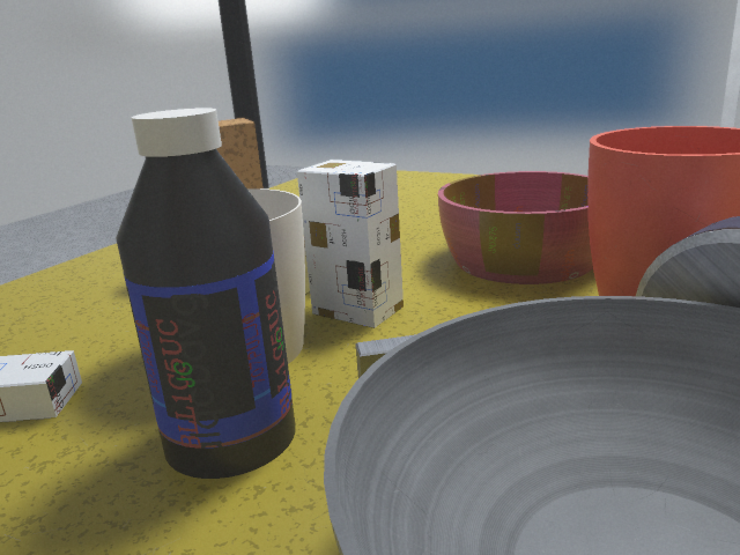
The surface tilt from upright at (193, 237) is 30°.
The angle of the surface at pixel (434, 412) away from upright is 43°.
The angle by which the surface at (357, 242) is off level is 90°.
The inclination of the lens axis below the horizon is 21°.
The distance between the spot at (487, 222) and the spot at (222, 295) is 22.2 centimeters.
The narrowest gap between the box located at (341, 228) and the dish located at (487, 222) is 5.8 centimeters.
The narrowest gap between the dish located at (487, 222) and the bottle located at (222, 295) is 17.9 centimeters.
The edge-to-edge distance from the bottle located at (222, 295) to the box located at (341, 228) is 9.0 centimeters.
